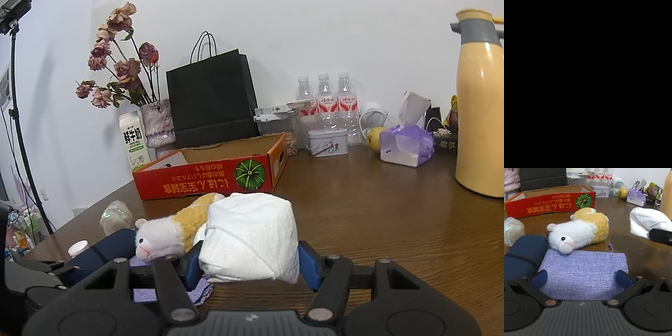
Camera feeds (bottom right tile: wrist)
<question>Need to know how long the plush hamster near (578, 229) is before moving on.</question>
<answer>roughly 0.12 m</answer>
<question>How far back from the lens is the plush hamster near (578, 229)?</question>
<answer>roughly 0.18 m</answer>
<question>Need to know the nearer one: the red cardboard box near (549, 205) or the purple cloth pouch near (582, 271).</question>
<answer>the purple cloth pouch</answer>
